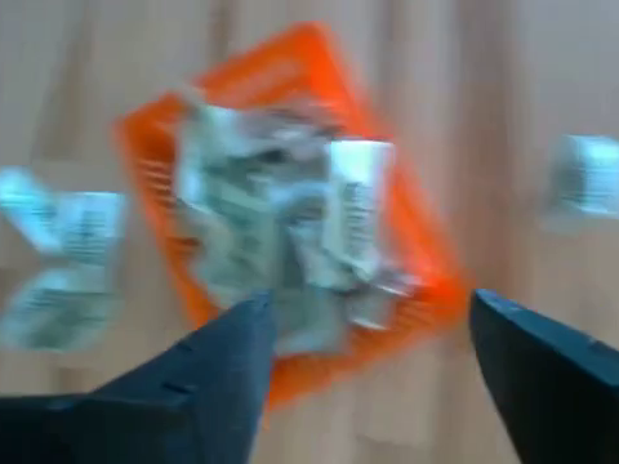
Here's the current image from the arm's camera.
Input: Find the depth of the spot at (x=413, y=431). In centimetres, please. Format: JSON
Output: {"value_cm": 21.9}
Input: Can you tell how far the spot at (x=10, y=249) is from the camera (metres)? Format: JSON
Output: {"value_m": 0.274}
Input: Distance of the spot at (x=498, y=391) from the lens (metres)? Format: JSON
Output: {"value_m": 0.089}
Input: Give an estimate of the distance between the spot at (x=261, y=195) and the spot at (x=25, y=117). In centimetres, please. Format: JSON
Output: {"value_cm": 19.7}
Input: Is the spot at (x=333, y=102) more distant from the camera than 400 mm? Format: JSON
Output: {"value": false}
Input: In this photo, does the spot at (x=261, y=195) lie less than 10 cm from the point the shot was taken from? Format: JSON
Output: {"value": false}
